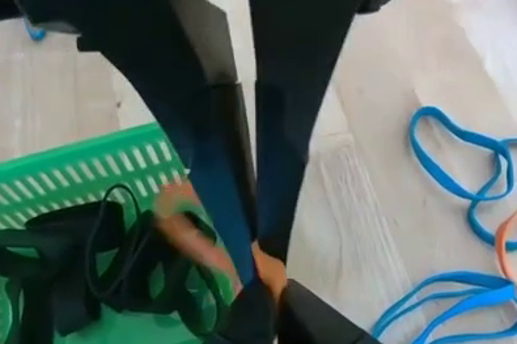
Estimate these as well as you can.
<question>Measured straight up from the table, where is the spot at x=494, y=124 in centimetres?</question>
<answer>~0.0 centimeters</answer>
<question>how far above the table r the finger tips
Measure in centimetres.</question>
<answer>~11.6 centimeters</answer>
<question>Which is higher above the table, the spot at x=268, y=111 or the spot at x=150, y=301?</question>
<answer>the spot at x=268, y=111</answer>
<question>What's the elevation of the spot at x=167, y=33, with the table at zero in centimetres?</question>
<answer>~16.5 centimeters</answer>
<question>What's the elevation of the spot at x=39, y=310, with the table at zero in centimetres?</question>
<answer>~1.5 centimeters</answer>
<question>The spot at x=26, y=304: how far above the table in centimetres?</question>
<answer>~2.1 centimeters</answer>
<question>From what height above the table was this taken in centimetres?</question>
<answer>~22.5 centimeters</answer>
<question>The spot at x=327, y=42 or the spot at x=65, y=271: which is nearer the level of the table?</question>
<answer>the spot at x=65, y=271</answer>
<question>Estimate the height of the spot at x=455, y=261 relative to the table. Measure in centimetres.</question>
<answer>~0.0 centimeters</answer>
